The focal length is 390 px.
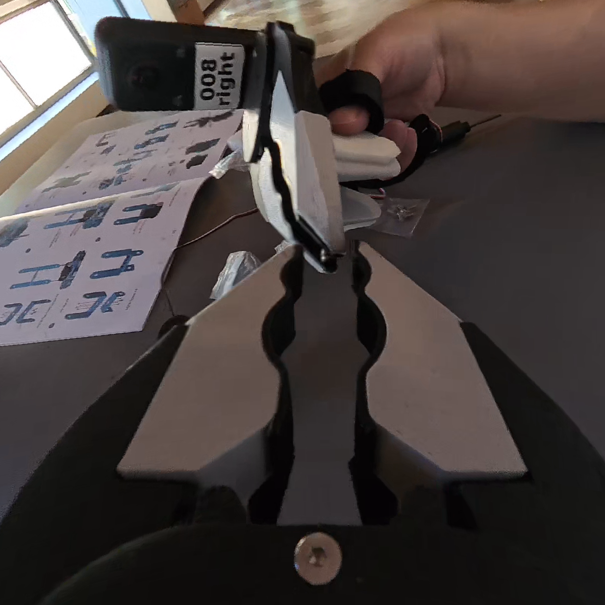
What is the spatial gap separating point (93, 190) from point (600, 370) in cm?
53.2

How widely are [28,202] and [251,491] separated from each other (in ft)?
1.94

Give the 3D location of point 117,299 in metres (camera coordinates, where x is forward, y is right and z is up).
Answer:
(0.338, -0.150, 0.005)

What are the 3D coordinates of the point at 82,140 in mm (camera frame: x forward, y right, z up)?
(654, -353, 268)

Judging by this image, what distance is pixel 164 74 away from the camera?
219 mm

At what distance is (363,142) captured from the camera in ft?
0.61

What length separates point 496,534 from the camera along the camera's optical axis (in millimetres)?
56

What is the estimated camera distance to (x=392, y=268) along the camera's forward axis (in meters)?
0.12

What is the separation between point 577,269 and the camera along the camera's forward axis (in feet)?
0.72

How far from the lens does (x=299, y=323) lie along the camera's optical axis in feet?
0.86

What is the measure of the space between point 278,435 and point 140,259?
32.5 centimetres

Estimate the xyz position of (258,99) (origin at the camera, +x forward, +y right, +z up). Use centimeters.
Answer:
(22.1, -2.5, 11.7)

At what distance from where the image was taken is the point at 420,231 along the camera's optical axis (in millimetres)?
280

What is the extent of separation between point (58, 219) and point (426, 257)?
15.51 inches

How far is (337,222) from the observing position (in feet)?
0.50

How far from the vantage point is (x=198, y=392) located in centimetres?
8.0
